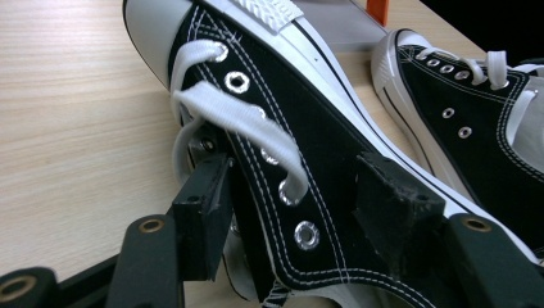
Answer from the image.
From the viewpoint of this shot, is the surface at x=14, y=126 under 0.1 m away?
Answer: No.
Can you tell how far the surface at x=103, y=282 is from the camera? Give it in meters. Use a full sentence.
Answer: The surface at x=103, y=282 appears at a camera distance of 0.064 m.
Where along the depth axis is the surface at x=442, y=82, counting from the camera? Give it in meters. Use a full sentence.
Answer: From the look of it, the surface at x=442, y=82 is 0.228 m from the camera.
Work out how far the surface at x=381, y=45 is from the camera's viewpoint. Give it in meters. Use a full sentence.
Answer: Measured from the camera, the surface at x=381, y=45 is 0.297 m away.
